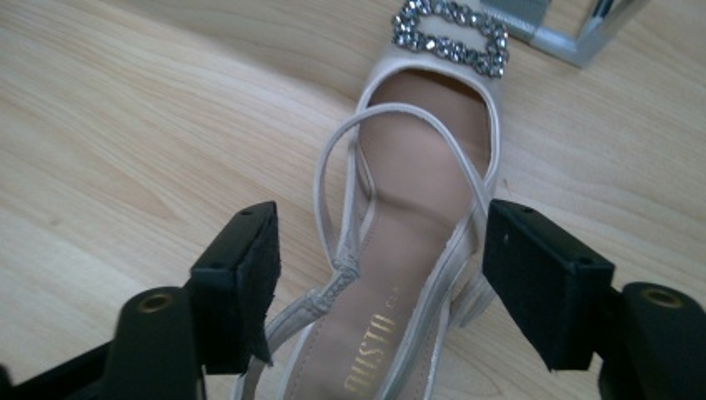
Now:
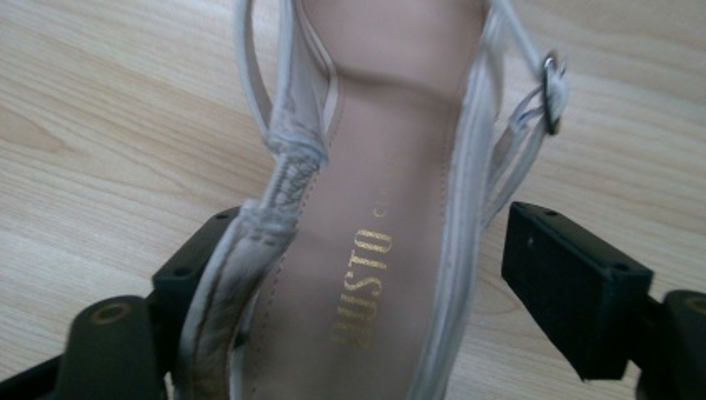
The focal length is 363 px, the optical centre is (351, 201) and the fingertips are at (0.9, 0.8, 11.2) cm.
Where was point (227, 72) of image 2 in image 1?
[296, 176]
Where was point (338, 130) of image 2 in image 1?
[371, 239]
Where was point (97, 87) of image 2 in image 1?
[203, 176]
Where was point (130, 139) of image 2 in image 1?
[219, 216]
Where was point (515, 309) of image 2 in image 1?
[498, 393]
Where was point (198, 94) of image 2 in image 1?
[274, 190]
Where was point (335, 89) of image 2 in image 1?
[373, 207]
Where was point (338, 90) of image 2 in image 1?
[375, 209]
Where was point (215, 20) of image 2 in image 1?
[293, 139]
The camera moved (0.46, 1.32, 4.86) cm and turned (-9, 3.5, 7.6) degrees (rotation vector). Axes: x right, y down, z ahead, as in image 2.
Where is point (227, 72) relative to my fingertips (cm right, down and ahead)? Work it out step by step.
In image 1: (296, 176)
Lens distortion: small
With the camera's turn undone = (296, 176) rotated by (9, -3.5, -7.6) degrees = (265, 126)
Parallax in y = 126 − 72 = 54 px
Pixels from centre = 126 − 201 = -75 px
Depth = (focal length × move down − pixels from centre × move ahead) ÷ parallax = (363 × 1.32 − (-75) × 4.86) ÷ 54 = (479.16 − (-364.5)) ÷ 54 = 843.66 ÷ 54 = 15.6 cm
Right of the camera = (x − centre x) × depth ÷ focal length = (227 − 351) × 15.6 ÷ 363 = -5.3 cm
Down from the camera = (y − centre y) × depth ÷ focal length = (72 − 201) × 15.6 ÷ 363 = -5.5 cm
Offset = (right, down, depth) − fingertips = (-5.3, -5.5, 15.6) − (0.9, 0.8, 11.2) = (-6.2, -6.3, 4.4) cm
Would closing now pinch that exact spot? no
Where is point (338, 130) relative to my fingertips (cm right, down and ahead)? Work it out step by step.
In image 1: (371, 239)
Lens distortion: small
With the camera's turn undone = (371, 239) rotated by (9, -3.5, -7.6) degrees = (350, 180)
Parallax in y = 180 − 130 = 50 px
Pixels from centre = 180 − 201 = -21 px
Depth = (focal length × move down − pixels from centre × move ahead) ÷ parallax = (363 × 1.32 − (-21) × 4.86) ÷ 50 = (479.16 − (-102.06)) ÷ 50 = 581.22 ÷ 50 = 11.6 cm
Right of the camera = (x − centre x) × depth ÷ focal length = (338 − 351) × 11.6 ÷ 363 = -0.4 cm
Down from the camera = (y − centre y) × depth ÷ focal length = (130 − 201) × 11.6 ÷ 363 = -2.3 cm
Offset = (right, down, depth) − fingertips = (-0.4, -2.3, 11.6) − (0.9, 0.8, 11.2) = (-1.3, -3.1, 0.4) cm
Would closing now pinch that exact spot? no
